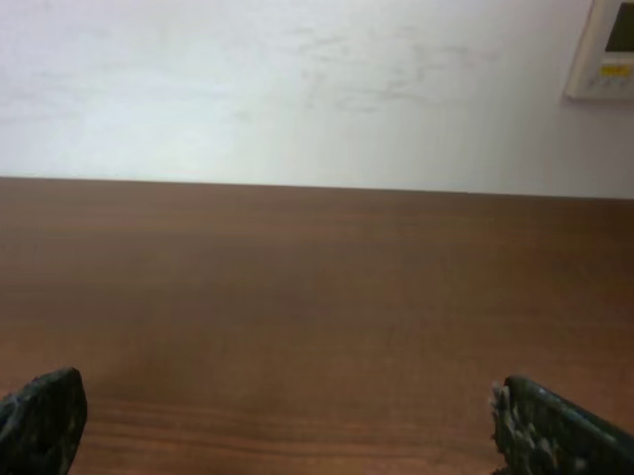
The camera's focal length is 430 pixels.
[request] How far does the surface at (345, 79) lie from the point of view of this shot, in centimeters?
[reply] Roughly 56 centimeters
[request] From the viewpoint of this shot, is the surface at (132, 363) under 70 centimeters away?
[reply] Yes
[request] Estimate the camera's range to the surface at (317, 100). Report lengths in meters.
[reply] Roughly 0.57 meters
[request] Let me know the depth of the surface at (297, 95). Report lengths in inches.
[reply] Roughly 22 inches
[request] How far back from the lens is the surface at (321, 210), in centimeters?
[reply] Roughly 57 centimeters
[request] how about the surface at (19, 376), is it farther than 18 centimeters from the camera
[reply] Yes
